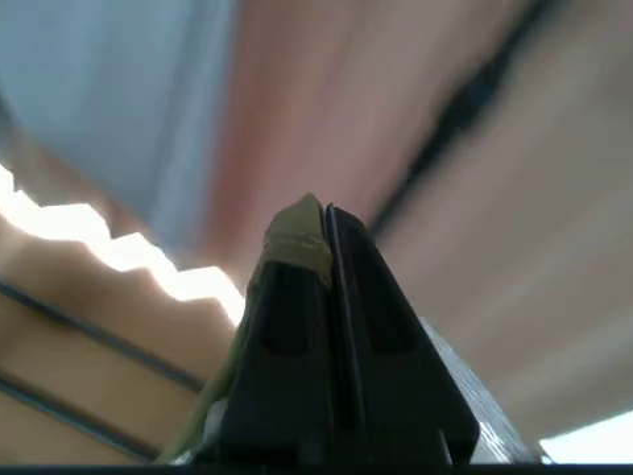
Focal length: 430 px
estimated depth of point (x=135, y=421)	75.0 centimetres
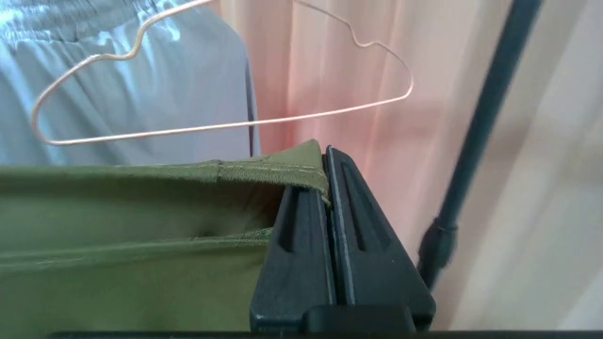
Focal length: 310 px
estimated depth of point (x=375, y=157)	65.1 centimetres
